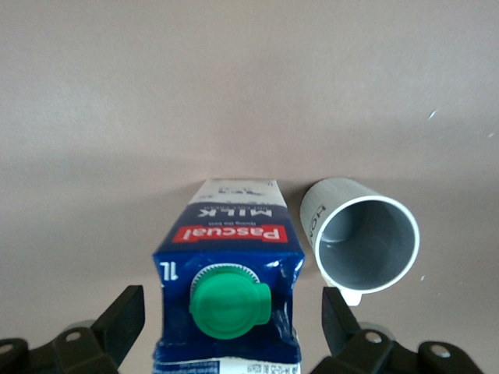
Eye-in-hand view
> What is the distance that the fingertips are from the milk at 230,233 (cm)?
3.9 cm.
